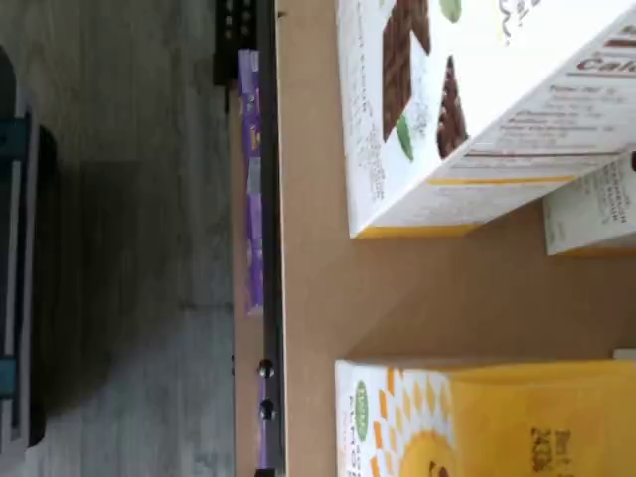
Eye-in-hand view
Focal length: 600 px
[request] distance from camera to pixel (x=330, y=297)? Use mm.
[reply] 259mm
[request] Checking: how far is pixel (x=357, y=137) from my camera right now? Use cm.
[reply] 23.9cm
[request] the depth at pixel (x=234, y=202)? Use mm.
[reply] 937mm
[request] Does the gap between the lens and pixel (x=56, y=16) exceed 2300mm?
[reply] no
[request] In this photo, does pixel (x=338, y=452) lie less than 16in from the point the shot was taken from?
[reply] yes
